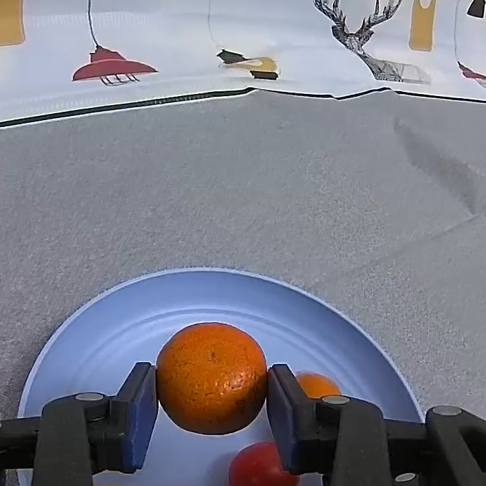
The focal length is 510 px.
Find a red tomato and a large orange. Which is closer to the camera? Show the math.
Red tomato: at (261, 482), depth ≈ 20.4 cm
Large orange: at (211, 368), depth ≈ 14.0 cm
Depths: 14.0 < 20.4
Closer: large orange
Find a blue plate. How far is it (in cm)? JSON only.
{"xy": [123, 327], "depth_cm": 25.5}
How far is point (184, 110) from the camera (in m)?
0.42
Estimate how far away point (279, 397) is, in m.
0.13
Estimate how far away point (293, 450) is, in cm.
10.2
